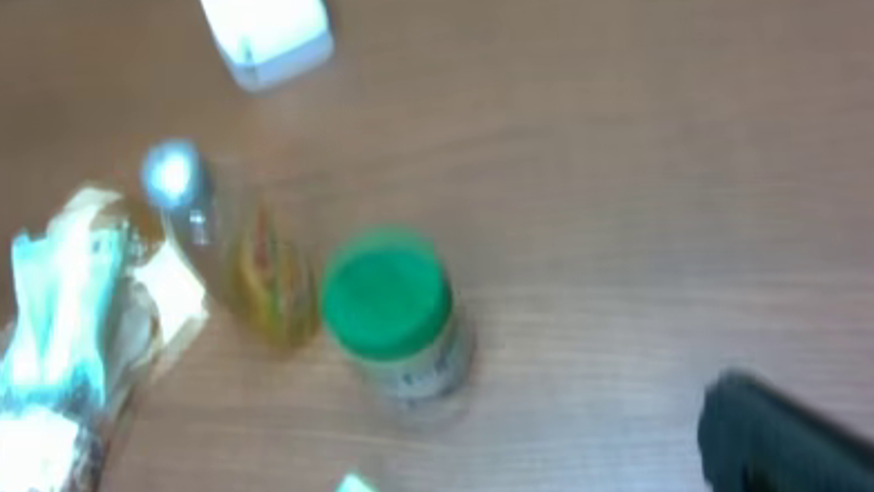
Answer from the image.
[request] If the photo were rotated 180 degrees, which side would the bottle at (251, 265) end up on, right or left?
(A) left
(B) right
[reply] B
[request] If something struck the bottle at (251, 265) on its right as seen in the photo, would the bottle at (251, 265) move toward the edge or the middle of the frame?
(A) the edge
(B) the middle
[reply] A
